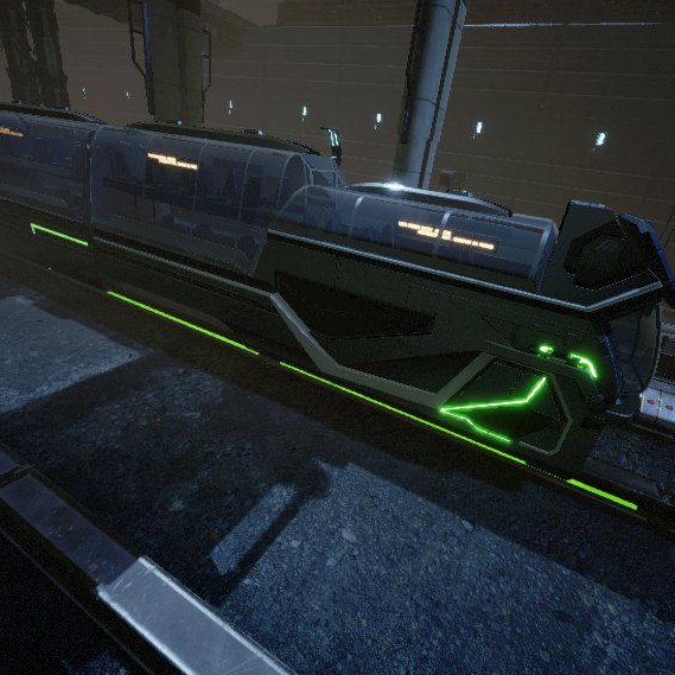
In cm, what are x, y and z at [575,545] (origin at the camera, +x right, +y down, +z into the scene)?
(450, 391, 708)

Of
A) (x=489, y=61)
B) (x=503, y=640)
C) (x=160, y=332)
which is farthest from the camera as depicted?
(x=489, y=61)

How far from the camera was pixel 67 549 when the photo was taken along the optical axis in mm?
5248

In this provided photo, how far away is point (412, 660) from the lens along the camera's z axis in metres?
5.14

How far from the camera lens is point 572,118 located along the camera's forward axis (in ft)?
62.3

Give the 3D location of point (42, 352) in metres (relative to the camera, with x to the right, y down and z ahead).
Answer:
(-8.29, 0.44, 10.83)

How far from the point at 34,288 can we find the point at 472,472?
16599mm

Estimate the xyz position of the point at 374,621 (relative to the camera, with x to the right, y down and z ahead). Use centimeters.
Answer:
(54, 413, 553)

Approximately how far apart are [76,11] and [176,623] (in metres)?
47.5

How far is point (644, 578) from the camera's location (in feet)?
21.7

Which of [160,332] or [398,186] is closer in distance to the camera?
[398,186]

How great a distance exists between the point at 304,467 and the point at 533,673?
15.8 ft

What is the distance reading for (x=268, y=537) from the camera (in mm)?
6523

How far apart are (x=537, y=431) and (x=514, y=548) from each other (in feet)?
7.19

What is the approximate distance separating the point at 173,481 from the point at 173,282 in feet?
18.2

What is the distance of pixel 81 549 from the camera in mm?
5268

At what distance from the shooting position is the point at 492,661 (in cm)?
523

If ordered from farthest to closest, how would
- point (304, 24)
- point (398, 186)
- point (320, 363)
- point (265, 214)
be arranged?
1. point (304, 24)
2. point (265, 214)
3. point (320, 363)
4. point (398, 186)

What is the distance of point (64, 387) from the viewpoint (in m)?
9.56

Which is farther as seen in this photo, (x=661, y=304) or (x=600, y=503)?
(x=661, y=304)

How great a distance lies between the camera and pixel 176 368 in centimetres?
1091

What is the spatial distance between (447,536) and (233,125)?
1238 inches

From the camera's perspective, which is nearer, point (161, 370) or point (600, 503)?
point (600, 503)
